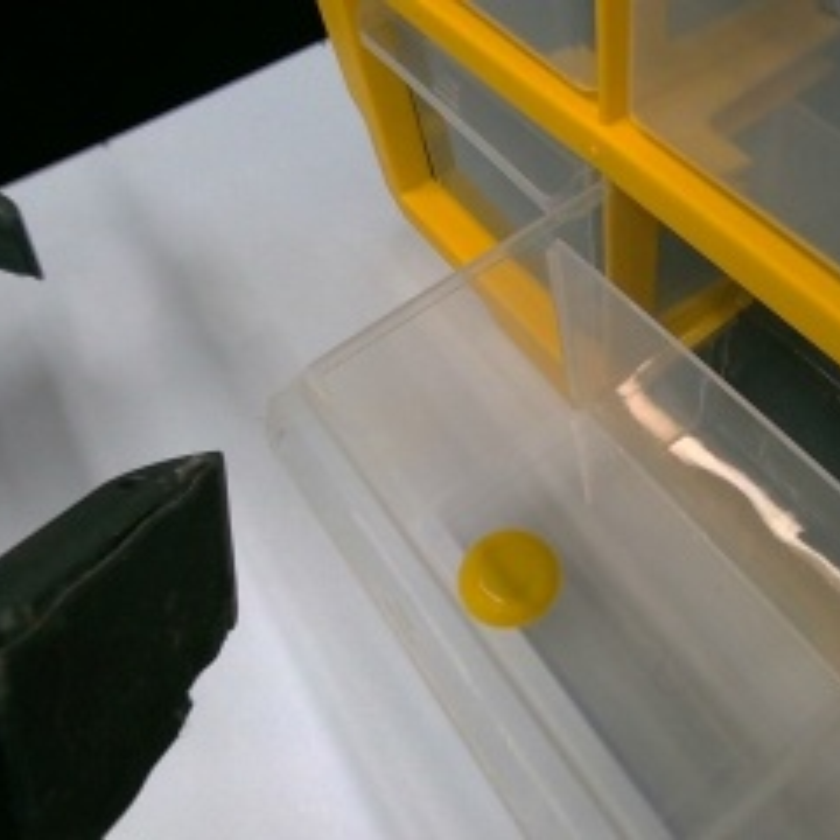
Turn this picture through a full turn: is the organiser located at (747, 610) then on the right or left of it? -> Right
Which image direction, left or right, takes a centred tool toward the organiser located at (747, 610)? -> Right
